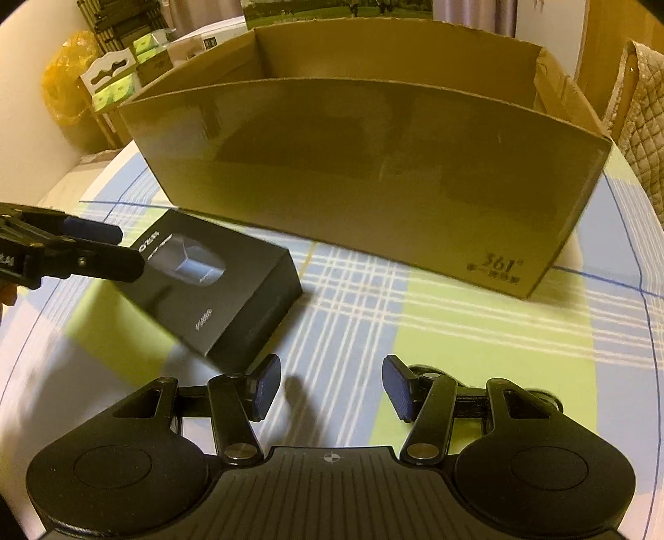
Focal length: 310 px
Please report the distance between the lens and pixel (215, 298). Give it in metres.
0.164 metres
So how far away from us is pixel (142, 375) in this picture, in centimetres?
19.0 centimetres
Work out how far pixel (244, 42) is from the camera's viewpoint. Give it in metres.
0.272 metres
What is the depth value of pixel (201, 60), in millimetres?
237 millimetres
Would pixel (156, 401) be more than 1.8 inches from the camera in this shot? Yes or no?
yes
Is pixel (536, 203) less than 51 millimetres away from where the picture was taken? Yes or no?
no
